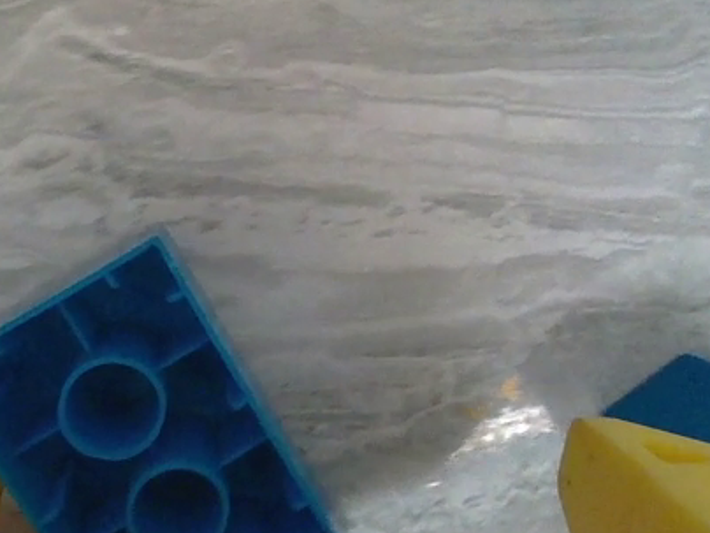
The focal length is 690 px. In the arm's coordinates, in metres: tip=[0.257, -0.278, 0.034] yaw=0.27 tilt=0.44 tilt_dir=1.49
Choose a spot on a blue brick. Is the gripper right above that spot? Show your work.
Blue brick: pixel (111, 407)
Going straight down, the gripper lands at: (278, 454)
Offset right in the image ≈ -0.022 m
Offset up in the image ≈ 0.007 m
Image right, in the arm's axes = (cos(yaw), sin(yaw)) = (cos(0.27), sin(0.27)) = (0.964, 0.267)
Image up, in the arm's axes = (-sin(yaw), cos(yaw)) = (-0.267, 0.964)
Move = offset right * image right + offset up * image up = -0.022 * (0.964, 0.267) + 0.007 * (-0.267, 0.964) = (-0.023, 0.001) m
New position = tip + move = (0.257, -0.278) + (-0.023, 0.001) = (0.234, -0.277) m
Distance to move = sqrt((-0.023)^2 + 0.001^2) = 0.023 m
Lined up (within 0.02 m)? 0.023 >= 0.02, so no
